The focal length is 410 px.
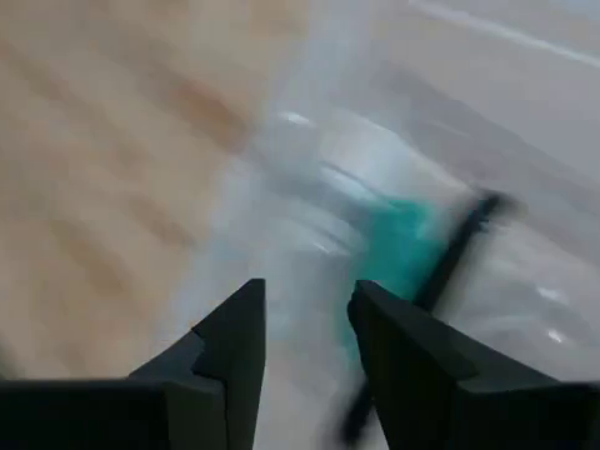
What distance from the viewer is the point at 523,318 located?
27.4 centimetres

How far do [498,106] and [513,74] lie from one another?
23mm

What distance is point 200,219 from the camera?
1.139 ft

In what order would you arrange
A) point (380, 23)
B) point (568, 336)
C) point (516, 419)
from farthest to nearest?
point (380, 23) > point (568, 336) > point (516, 419)

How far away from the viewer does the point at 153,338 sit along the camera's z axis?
359 millimetres

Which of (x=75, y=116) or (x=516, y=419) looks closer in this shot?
(x=516, y=419)

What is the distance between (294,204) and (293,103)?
81mm

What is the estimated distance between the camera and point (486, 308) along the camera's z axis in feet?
0.922

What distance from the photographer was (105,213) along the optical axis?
0.378m

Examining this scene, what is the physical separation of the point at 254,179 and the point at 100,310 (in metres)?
0.200

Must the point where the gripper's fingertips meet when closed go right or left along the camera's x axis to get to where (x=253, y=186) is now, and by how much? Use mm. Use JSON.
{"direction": "left", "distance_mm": 43}

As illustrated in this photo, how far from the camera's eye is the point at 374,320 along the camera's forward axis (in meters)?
0.090

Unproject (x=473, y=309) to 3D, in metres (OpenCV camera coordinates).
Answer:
(0.118, 0.058, 0.283)

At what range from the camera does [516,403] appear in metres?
0.047

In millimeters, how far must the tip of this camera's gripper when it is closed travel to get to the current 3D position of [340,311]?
208

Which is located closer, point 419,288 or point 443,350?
point 443,350

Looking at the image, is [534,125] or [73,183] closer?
[534,125]

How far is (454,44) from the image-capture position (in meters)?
0.291

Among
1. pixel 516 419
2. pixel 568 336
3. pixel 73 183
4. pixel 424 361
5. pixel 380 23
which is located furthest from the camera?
pixel 73 183

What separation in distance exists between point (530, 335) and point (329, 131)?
7.82 inches

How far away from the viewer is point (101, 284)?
377mm

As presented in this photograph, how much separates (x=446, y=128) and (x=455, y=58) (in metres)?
0.050

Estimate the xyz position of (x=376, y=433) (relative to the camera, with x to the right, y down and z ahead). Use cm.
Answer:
(5.6, 15.3, 29.9)

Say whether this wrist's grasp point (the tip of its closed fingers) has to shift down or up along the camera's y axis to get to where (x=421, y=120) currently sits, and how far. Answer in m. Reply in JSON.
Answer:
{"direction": "up", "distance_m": 0.094}

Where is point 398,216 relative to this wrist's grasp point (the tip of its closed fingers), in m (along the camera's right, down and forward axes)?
(0.067, -0.025, 0.190)

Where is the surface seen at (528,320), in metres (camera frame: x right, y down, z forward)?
(0.150, 0.063, 0.273)

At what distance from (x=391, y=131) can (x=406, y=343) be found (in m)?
0.249
